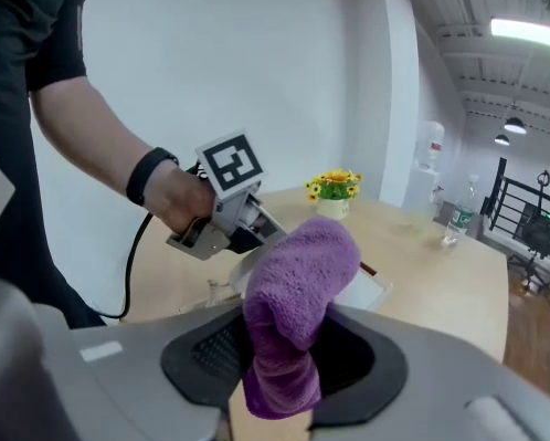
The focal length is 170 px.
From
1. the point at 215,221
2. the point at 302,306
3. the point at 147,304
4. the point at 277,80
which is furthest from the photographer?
the point at 277,80

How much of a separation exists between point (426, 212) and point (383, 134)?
2.397ft

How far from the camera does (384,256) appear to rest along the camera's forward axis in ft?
1.247

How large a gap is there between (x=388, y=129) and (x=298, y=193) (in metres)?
0.743

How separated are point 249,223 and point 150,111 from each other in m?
0.706

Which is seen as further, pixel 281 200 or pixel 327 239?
pixel 281 200

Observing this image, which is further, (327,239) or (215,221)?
(215,221)

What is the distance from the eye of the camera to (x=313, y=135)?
0.907m

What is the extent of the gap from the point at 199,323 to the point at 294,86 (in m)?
1.014

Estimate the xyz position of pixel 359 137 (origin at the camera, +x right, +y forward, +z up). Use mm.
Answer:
(597, 1037, 598)

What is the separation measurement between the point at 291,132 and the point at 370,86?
27.07 inches

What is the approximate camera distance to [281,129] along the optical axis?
0.809 meters

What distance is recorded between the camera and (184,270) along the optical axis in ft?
1.221

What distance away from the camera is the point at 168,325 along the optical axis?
6.5 cm

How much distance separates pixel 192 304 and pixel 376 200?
85.2 cm

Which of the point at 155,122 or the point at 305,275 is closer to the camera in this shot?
the point at 305,275

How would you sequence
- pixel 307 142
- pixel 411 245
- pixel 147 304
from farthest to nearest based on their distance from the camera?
pixel 307 142 > pixel 411 245 > pixel 147 304

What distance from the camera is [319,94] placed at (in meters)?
0.816

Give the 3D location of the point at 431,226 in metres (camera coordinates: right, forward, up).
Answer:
(0.606, 0.496, -0.021)

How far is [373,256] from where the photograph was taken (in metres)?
0.385

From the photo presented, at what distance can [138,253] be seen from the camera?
426 mm

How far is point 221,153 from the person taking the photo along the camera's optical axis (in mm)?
172

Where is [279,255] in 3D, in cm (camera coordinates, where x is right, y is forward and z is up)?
(0.3, 9.3, -2.0)
